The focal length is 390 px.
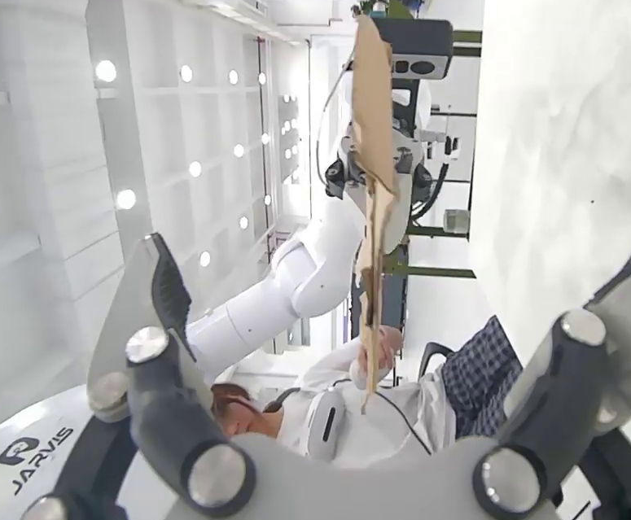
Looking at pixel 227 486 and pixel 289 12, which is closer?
pixel 227 486

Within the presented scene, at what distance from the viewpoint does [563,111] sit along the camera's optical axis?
31.7cm

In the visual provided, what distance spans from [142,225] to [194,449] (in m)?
5.429

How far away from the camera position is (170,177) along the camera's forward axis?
5312mm

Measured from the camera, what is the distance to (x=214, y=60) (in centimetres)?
574.9

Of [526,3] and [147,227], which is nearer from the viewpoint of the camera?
[526,3]

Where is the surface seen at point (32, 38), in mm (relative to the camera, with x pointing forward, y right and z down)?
(3765, -2739, -2108)

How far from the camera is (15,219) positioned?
4162mm

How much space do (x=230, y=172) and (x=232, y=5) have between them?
2.437m

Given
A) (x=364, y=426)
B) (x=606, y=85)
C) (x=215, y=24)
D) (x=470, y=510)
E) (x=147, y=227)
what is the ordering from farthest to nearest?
(x=215, y=24) > (x=147, y=227) > (x=364, y=426) > (x=606, y=85) > (x=470, y=510)

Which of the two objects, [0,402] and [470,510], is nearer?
[470,510]

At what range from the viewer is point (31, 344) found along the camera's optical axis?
4383 mm

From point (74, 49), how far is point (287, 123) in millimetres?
3315

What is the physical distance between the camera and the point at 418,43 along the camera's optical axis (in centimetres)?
24.1

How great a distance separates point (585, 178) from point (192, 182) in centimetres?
582.3

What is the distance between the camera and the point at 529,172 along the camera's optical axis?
0.410 metres

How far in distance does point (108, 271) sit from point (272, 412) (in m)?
4.435

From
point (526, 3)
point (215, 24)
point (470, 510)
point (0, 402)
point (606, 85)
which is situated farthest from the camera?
point (215, 24)

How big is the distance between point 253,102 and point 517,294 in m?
6.860

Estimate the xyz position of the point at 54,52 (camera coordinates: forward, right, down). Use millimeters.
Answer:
(3977, -2651, -2080)

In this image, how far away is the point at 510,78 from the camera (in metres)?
0.452

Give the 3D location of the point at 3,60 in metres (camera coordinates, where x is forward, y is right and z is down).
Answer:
(3.789, -2.995, -1.888)

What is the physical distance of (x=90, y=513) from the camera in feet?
0.246
